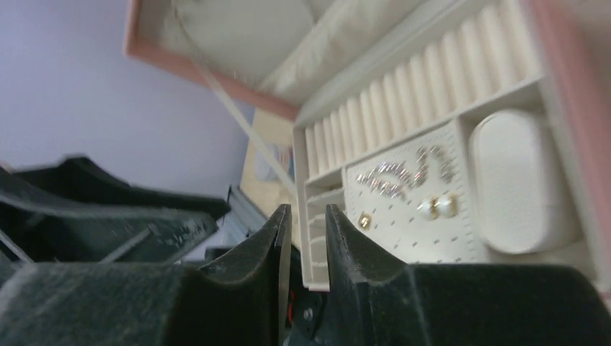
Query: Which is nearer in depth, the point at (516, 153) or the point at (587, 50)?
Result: point at (516, 153)
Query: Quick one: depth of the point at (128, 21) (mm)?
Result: 227
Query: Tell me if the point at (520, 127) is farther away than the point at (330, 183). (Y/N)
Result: N
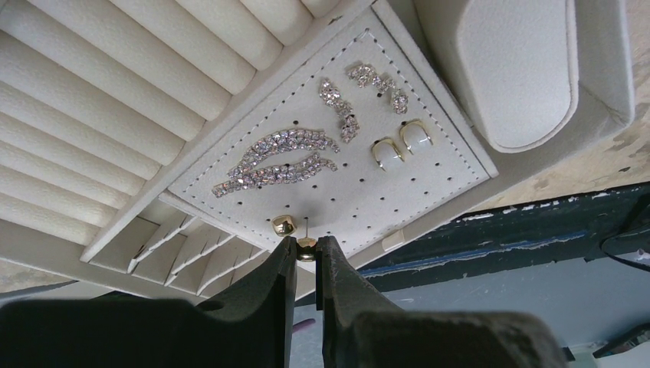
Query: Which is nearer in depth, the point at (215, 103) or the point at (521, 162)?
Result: point at (215, 103)
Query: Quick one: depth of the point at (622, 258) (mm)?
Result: 388
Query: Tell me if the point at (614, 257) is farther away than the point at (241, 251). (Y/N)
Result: Y
